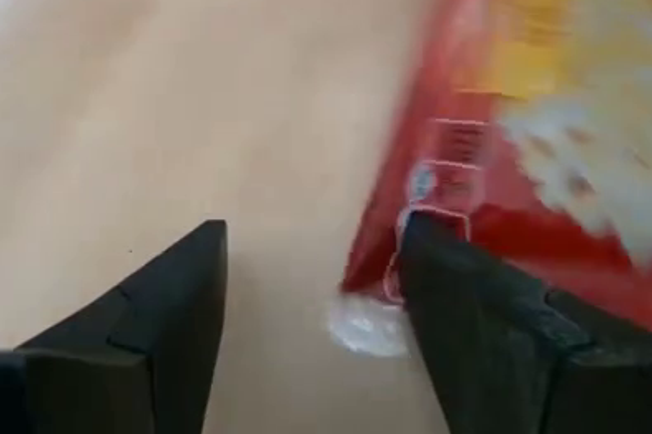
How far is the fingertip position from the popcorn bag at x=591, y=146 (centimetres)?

5.5cm

